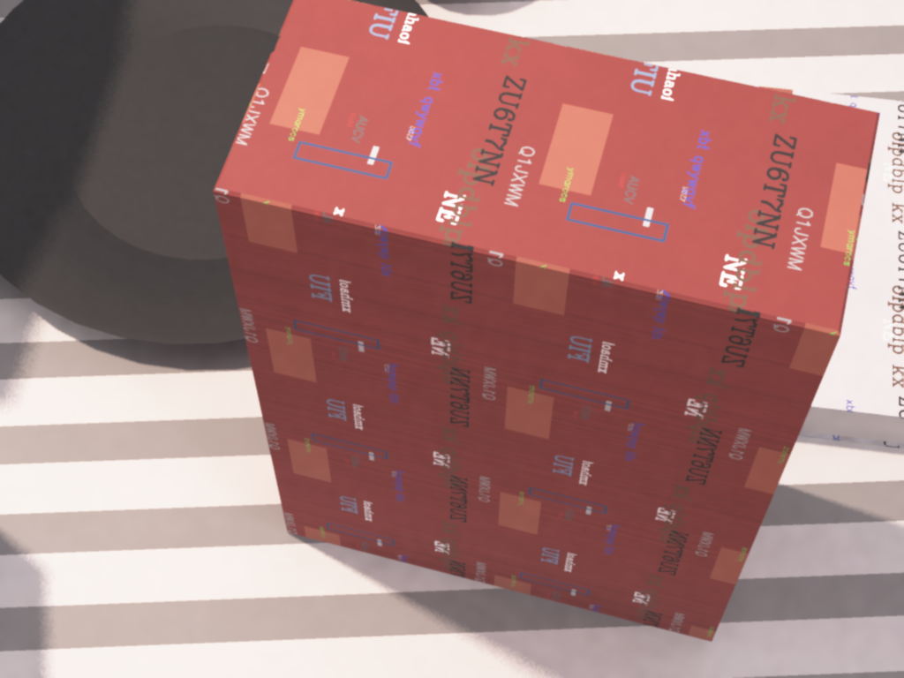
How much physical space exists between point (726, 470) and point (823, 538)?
0.144 metres

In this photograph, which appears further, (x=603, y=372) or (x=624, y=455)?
(x=624, y=455)

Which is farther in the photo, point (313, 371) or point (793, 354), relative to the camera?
point (313, 371)

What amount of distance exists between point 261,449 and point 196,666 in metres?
0.082

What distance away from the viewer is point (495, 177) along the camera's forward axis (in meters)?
0.387

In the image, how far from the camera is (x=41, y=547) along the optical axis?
0.563 metres

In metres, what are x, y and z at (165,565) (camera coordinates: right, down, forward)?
(-0.099, 0.078, 0.559)

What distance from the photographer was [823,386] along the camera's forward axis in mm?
568

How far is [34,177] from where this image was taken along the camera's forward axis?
2.064 ft

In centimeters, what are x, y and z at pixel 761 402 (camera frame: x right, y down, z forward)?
(7.6, 1.6, 40.1)

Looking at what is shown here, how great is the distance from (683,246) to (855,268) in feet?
0.769

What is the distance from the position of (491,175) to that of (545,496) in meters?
0.129

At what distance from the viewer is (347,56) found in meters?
0.405

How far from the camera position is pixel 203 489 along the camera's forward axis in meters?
0.574

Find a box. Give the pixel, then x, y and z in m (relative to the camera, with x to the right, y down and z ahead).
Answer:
[535, 302], at (0.020, -0.009, 0.390)

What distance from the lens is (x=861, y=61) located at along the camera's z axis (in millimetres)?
670

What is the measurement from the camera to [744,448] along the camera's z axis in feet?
1.391

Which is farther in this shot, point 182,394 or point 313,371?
point 182,394
